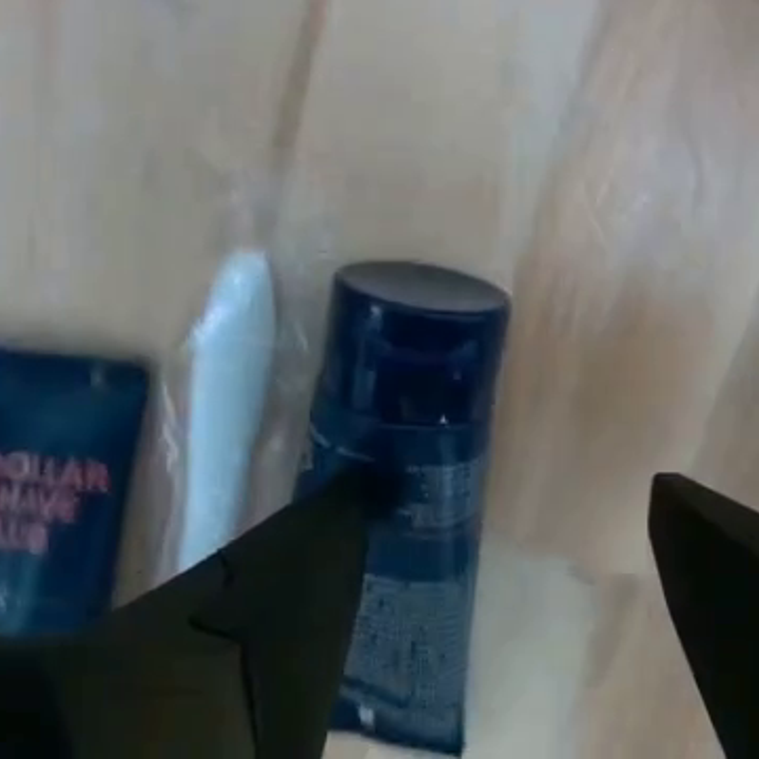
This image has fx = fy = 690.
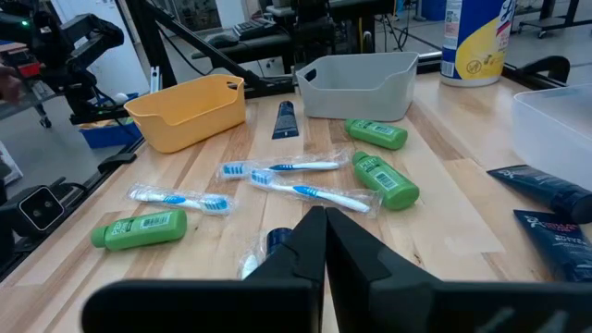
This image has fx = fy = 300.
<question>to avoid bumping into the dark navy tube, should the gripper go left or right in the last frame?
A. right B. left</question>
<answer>B.</answer>
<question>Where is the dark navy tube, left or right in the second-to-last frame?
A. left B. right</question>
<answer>A.</answer>
